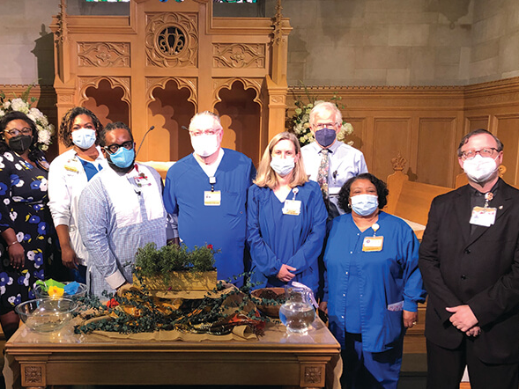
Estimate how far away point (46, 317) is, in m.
2.605
